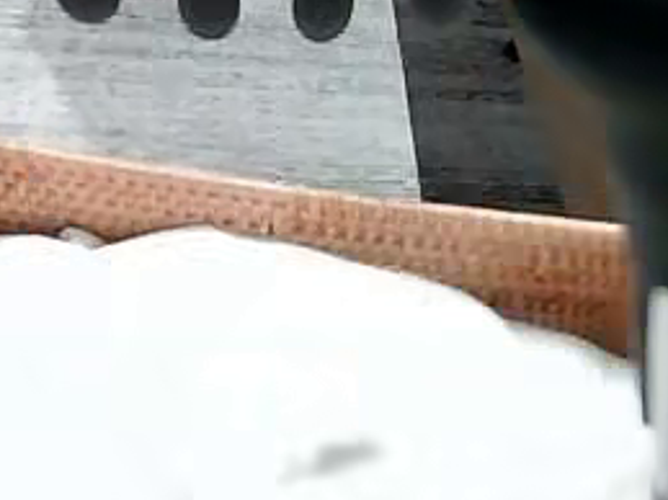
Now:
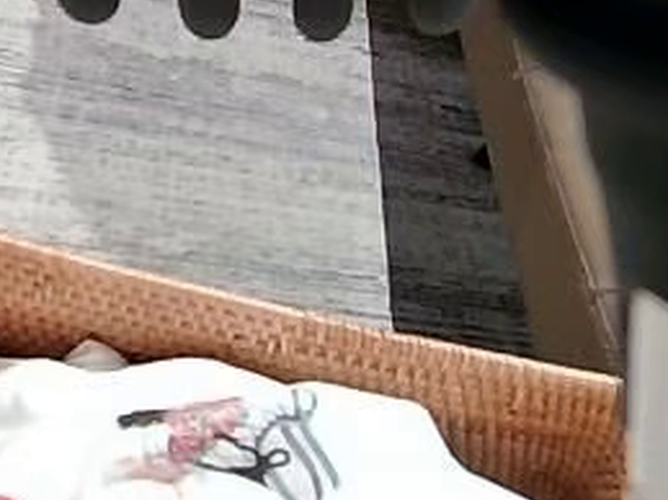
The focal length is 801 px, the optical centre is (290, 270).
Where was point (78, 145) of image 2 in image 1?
[85, 77]
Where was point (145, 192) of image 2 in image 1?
[156, 120]
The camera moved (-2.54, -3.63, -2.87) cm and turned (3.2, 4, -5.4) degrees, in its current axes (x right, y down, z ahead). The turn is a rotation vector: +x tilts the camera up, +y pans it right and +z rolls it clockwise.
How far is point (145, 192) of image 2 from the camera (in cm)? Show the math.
Match in image 1: (156, 120)
Lens distortion: small
With the camera's turn undone = (156, 120) rotated by (-3.2, -4, 5.4) degrees = (112, 150)
Parallax in y = 150 - 192 = -42 px
Pixels from centre = 150 - 270 = -120 px
Depth = (focal length * move down - pixels from centre * move ahead) / parallax = (801 * (-3.63) - (-120) * (-2.87)) / (-42) = (-2907.63 - 344.4) / (-42) = -3252.03 / (-42) = 77.4 cm
